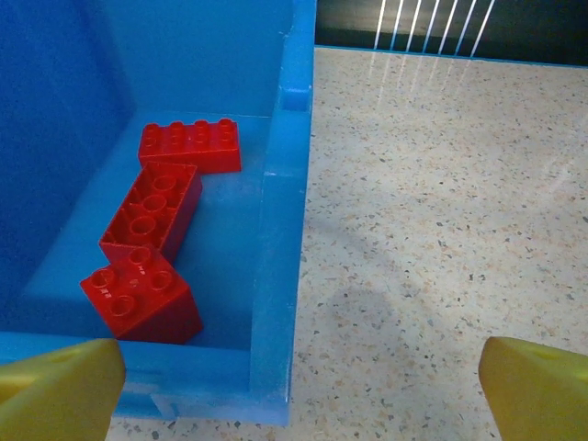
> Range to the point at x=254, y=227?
213 millimetres
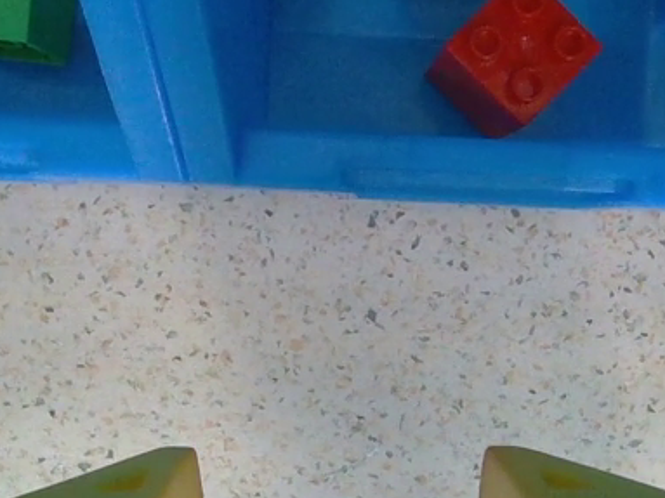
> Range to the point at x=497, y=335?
229 millimetres
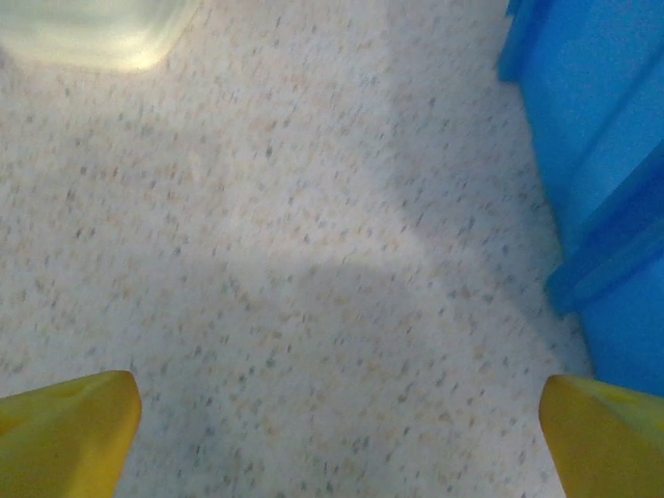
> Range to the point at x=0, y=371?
163 millimetres
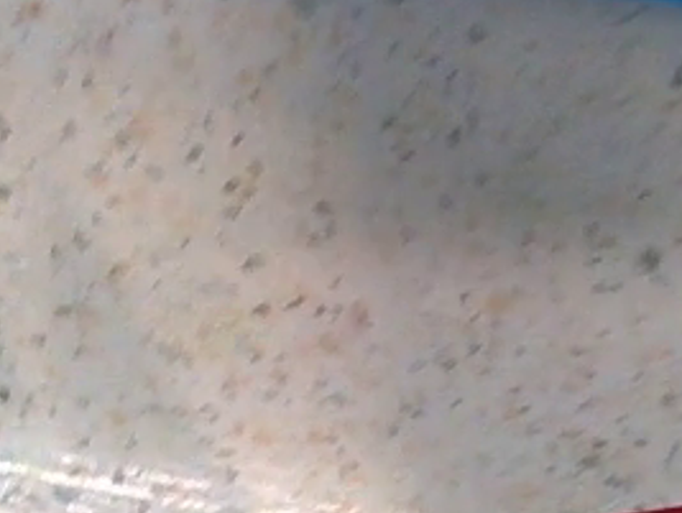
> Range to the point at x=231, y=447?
178 millimetres
